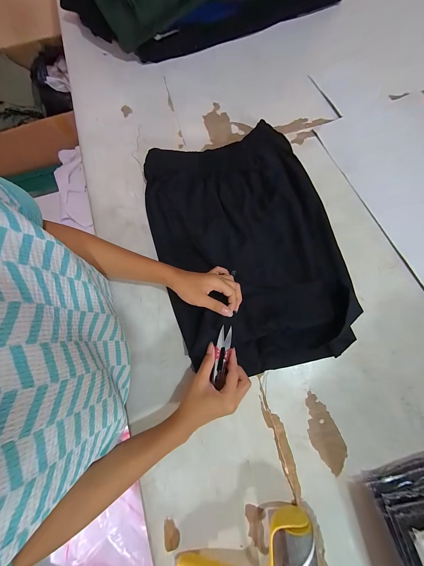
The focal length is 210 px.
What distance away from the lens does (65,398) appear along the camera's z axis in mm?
176

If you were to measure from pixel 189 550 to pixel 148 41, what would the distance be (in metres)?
0.959

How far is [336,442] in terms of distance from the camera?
12.77 inches

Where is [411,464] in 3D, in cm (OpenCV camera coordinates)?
(29.0, 26.3, 30.9)

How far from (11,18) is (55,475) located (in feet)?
4.729

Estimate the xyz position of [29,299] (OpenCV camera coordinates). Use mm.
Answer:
(-139, 13, 162)

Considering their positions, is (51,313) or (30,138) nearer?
(51,313)

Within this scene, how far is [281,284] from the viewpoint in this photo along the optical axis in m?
0.361

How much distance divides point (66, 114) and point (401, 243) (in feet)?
3.738

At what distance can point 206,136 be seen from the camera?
460mm

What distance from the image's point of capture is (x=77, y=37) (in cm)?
54.3

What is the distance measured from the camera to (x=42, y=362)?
161 millimetres

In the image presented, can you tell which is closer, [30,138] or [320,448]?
[320,448]

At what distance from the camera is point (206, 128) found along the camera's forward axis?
0.462 metres

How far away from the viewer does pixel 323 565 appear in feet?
0.959

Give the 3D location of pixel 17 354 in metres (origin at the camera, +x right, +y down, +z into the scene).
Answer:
(-0.137, 0.050, 0.149)

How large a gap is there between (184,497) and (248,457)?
0.349 feet

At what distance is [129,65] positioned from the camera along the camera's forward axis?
52.7cm

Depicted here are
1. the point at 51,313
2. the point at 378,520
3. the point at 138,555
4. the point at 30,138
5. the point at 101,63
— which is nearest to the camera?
the point at 51,313

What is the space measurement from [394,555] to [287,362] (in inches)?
10.08

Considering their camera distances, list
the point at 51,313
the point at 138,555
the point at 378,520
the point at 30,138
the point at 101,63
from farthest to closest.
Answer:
the point at 30,138, the point at 101,63, the point at 138,555, the point at 378,520, the point at 51,313

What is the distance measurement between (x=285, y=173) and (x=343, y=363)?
0.349m
